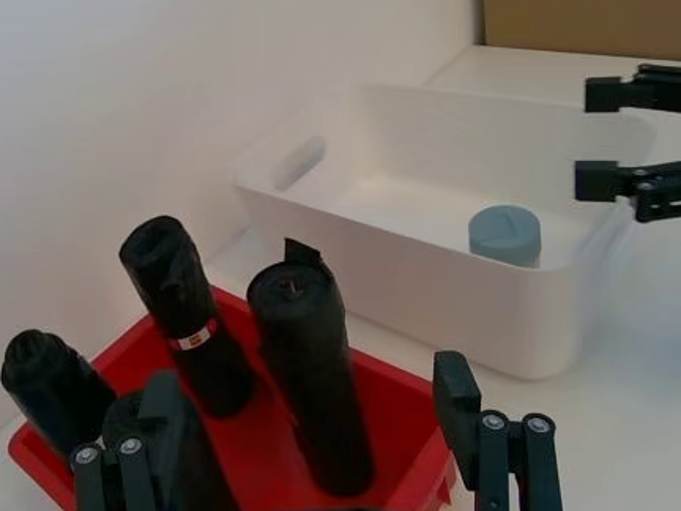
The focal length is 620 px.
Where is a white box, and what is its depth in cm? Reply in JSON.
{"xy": [379, 177], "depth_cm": 65.9}
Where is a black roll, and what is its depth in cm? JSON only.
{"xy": [295, 297], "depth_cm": 30.8}
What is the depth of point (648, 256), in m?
0.501
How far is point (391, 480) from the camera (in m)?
0.383
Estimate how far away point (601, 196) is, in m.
0.274
